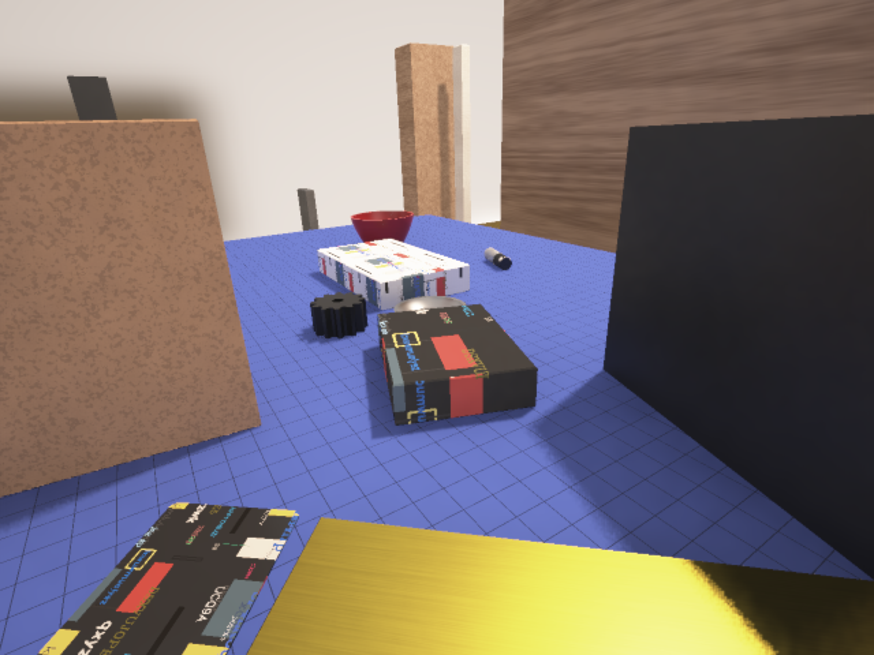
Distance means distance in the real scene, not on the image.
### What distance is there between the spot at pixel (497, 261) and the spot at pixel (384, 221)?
roughly 16.3 cm

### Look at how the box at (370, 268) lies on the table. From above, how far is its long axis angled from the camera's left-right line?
roughly 58°

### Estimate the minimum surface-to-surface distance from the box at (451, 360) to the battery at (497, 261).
roughly 17.3 cm

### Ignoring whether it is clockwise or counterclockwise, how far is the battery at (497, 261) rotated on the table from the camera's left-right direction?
roughly 76°

